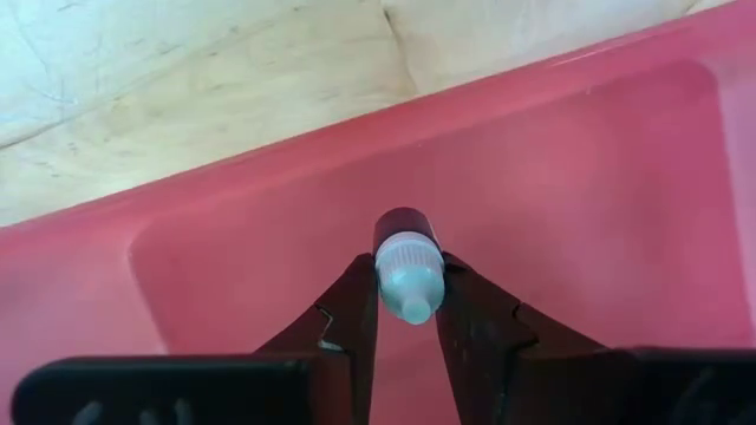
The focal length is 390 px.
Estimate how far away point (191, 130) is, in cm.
13.6
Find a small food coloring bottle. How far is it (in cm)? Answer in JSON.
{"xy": [406, 270], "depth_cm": 8.7}
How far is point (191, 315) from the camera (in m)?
0.147
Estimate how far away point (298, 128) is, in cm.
13.8
